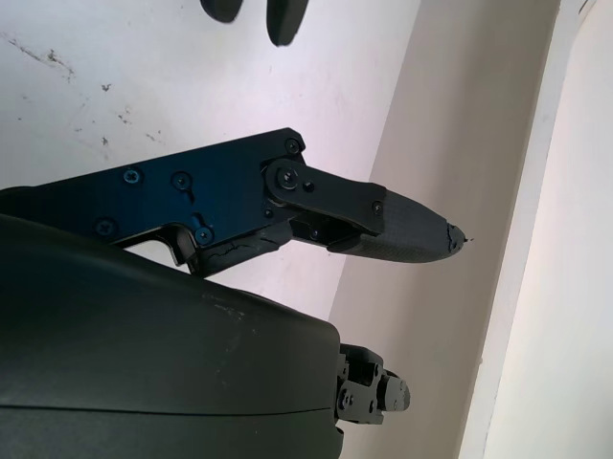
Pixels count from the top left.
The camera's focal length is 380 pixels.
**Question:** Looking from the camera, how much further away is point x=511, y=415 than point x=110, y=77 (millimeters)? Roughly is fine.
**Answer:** 608

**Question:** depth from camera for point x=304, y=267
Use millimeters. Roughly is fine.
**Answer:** 615

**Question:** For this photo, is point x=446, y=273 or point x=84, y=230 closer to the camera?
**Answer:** point x=84, y=230

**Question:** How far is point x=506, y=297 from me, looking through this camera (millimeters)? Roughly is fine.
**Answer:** 756

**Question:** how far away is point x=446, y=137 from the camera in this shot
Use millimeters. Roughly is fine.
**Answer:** 927

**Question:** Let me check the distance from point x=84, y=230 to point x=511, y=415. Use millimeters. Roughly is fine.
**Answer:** 992

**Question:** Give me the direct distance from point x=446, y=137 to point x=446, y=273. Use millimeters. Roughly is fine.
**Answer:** 341

